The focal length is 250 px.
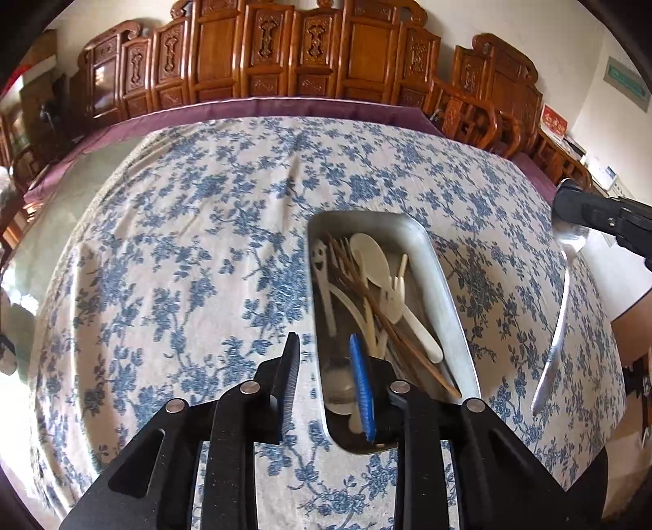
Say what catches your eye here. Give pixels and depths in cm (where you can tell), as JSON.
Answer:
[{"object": "tray", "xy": [444, 285], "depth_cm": 20.5}, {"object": "pale spoon", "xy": [369, 257], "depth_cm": 25.9}, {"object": "blue flowered cloth", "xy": [183, 265], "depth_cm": 24.7}, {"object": "metal spoon", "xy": [560, 310]}]

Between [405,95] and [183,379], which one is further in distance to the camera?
[405,95]

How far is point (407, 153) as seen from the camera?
444mm

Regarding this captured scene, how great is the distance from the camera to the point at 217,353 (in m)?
0.202

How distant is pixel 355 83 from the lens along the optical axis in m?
0.896

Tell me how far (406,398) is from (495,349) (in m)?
0.234

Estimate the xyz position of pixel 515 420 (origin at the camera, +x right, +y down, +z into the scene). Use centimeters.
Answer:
(20.9, 15.8, 18.2)

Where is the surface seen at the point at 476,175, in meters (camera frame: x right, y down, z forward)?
(0.334, -0.227, 0.451)

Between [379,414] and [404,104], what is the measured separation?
1.315 meters

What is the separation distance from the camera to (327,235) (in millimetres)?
253

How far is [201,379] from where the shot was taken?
187 millimetres

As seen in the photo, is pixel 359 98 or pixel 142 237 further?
pixel 359 98

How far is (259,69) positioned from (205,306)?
1.139 m

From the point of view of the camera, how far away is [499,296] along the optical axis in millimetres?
272

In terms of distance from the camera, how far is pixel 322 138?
0.434 metres

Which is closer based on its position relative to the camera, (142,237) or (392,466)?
(392,466)

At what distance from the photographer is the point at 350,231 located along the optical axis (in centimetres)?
25.9

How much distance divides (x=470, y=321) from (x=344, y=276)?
0.505 feet
